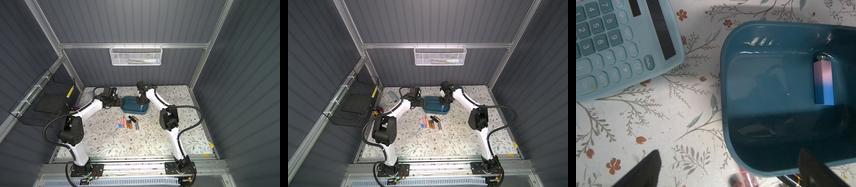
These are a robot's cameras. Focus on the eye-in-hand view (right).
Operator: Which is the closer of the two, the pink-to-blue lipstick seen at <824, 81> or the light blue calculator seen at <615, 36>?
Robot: The light blue calculator.
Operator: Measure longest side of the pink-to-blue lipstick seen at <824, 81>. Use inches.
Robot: 3.1 in.
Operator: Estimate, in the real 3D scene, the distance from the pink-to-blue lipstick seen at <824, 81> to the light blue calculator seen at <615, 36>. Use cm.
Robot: 30.4 cm.
